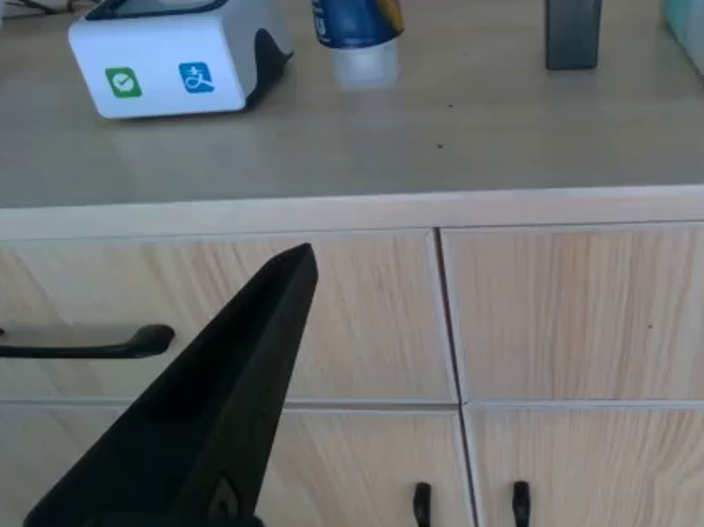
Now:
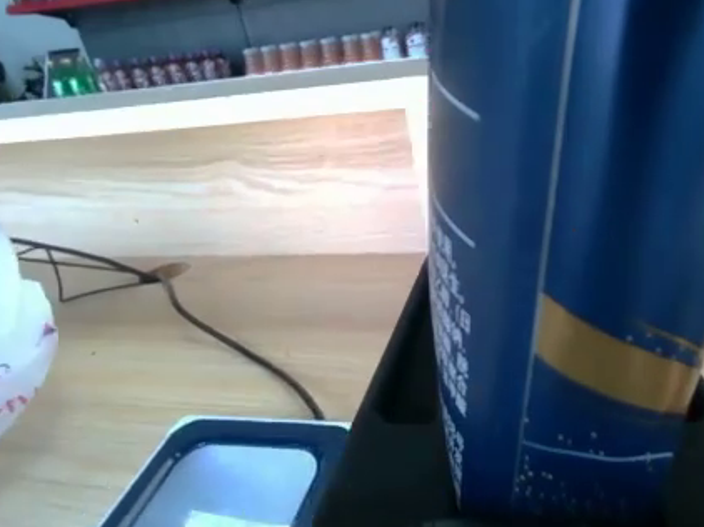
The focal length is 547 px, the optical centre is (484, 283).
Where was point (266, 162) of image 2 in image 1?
out of view
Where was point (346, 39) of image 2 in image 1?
out of view
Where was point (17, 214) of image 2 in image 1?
out of view
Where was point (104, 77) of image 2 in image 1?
out of view
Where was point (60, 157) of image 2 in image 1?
out of view
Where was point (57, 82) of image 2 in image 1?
out of view
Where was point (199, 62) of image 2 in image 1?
out of view
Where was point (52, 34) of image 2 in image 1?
out of view
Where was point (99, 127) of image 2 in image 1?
out of view
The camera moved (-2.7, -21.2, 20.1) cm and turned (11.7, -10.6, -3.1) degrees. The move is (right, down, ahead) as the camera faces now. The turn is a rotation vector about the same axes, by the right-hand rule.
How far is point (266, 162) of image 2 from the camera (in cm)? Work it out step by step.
Same point in image 1: out of view, so can't triangulate
Depth by eye ≈ 45.5 cm
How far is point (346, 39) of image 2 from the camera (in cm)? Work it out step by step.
Same point in image 1: out of view, so can't triangulate
Depth by eye ≈ 182.6 cm
